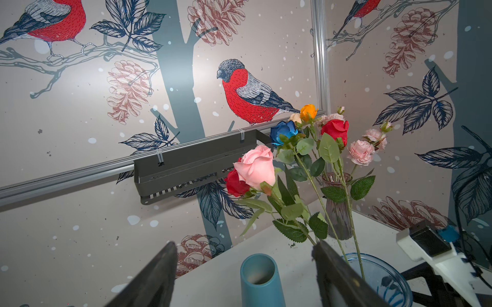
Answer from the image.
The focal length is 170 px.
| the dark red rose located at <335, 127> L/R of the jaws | Right |
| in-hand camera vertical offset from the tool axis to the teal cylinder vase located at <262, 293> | 0.255m down |
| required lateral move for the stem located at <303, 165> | Right |
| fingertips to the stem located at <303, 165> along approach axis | 0.245m |
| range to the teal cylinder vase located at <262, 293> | 0.300m |
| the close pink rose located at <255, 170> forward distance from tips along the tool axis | 0.130m |
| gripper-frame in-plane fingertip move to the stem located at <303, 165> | 0.125m right and 0.101m down |
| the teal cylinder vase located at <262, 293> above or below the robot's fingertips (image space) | Below |
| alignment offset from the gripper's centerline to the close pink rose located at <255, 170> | 0.016m right and 0.036m down |
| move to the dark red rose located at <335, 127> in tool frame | 0.186m right, 0.030m down and 0.264m forward |
